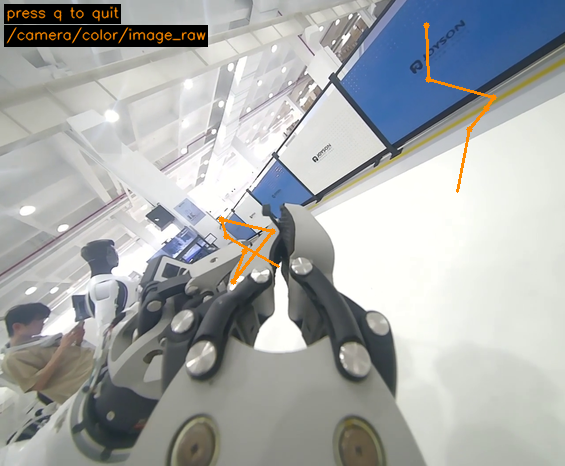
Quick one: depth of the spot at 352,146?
It's roughly 8.2 feet from the lens.
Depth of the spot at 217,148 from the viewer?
I'd say 25.5 feet.
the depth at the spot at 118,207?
Estimated at 21.7 feet.
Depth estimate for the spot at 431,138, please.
About 6.0 feet.
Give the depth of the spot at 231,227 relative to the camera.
17.8 feet from the camera.
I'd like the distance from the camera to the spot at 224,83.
About 24.5 feet from the camera.
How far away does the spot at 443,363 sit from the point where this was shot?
0.5 feet.
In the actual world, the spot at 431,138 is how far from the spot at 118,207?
Roughly 27.9 feet.
